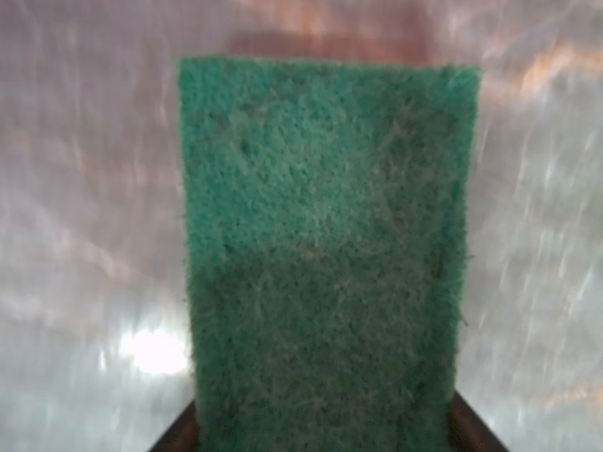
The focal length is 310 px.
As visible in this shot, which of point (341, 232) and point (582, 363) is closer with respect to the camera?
point (341, 232)

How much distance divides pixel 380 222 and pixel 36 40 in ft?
0.33

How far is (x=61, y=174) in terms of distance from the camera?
9.1cm

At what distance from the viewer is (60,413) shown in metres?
0.10

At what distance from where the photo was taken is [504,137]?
0.09 m

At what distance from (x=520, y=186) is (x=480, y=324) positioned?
45 mm

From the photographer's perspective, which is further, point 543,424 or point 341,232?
point 543,424

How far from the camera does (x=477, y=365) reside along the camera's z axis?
0.10m

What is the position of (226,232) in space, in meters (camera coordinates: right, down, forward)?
(-0.017, 0.001, 0.074)

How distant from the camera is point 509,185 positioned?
0.314ft

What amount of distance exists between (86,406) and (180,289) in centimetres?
4.4

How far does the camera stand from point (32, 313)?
0.313 ft

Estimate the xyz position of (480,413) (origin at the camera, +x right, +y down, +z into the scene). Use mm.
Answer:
(64, 62, 106)

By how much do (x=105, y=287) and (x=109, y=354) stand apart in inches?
0.76

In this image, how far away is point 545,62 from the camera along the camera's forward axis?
0.09 metres

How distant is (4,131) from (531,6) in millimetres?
154

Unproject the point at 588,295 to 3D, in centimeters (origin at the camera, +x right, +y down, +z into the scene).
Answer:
(10.2, 2.3, 10.2)

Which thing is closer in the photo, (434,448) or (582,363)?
(434,448)

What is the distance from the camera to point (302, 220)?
0.239 ft

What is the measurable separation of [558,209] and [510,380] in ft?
0.19

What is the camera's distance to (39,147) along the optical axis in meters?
0.09
